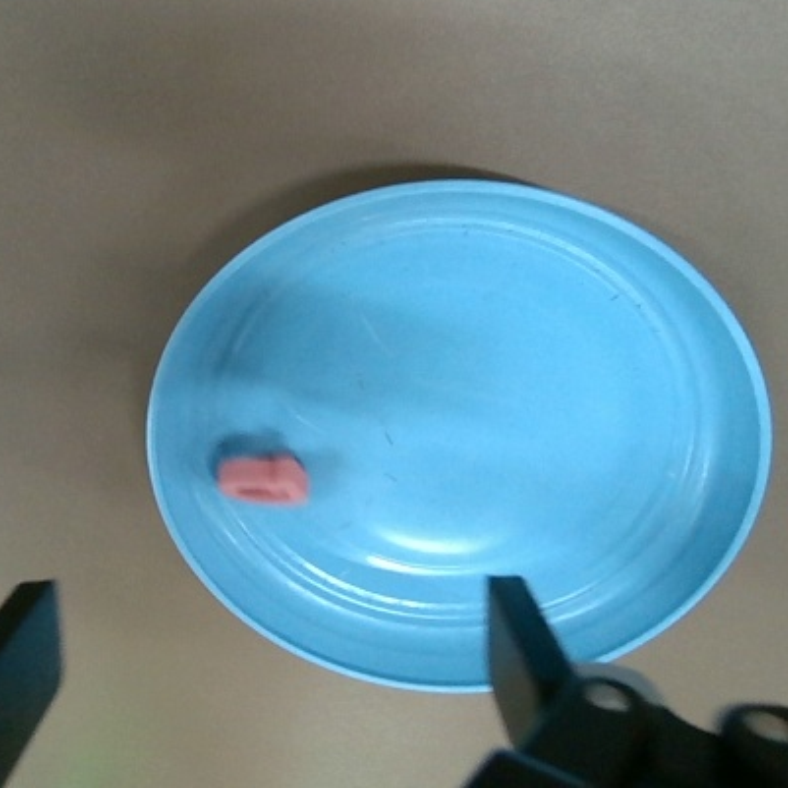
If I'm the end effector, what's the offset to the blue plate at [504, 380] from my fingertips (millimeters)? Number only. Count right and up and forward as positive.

(+71, +29, +91)

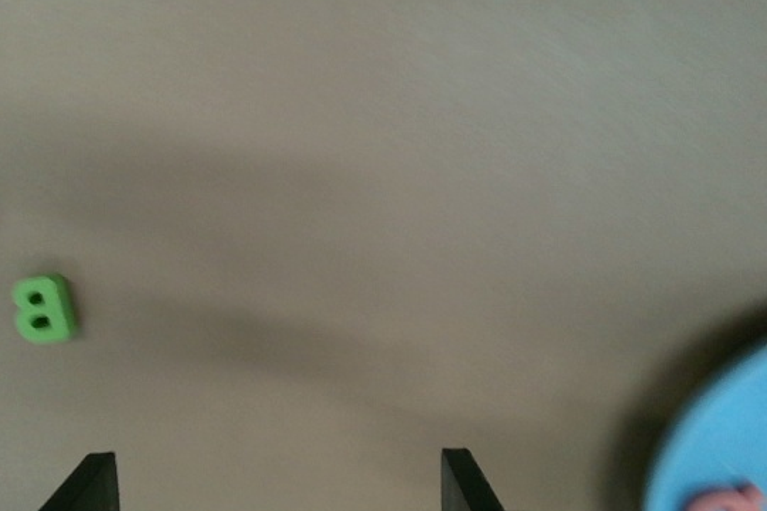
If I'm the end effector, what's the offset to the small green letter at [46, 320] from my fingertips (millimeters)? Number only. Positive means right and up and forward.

(-116, +21, +101)

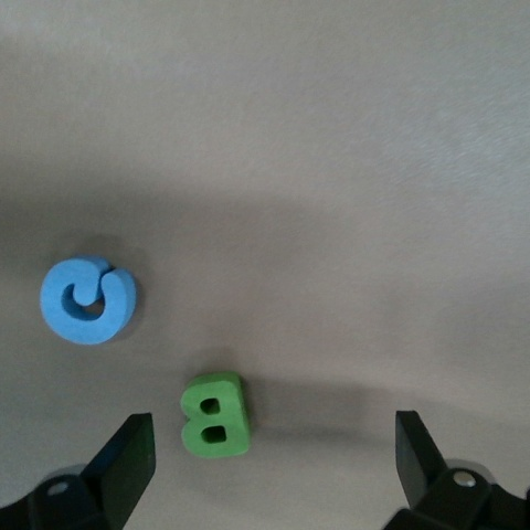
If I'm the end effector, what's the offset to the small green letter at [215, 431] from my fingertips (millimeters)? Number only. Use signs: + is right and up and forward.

(-23, -6, +4)

